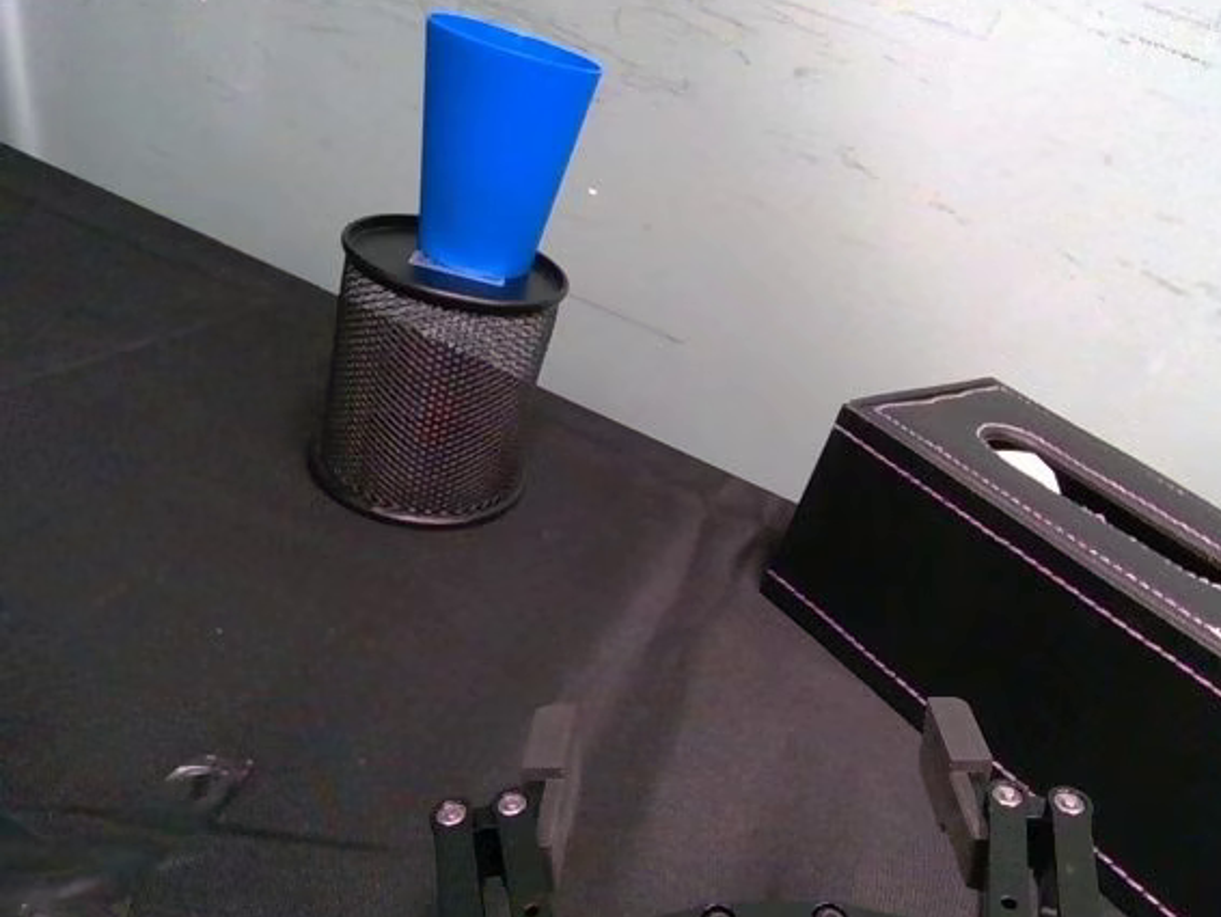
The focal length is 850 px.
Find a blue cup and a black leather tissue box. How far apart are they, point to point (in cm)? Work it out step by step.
Blue cup: at (505, 104), depth ≈ 28.5 cm
Black leather tissue box: at (1153, 659), depth ≈ 25.3 cm
Difference in the image plane ≈ 27.0 cm
Depth difference = 28.5 − 25.3 = 3.2 cm
Total distance = √(difference in the image plane² + depth difference²) = √(27.0² + 3.2²) = 27.2 cm
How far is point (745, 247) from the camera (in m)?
0.664
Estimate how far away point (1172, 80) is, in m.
0.528
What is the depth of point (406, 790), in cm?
23.2
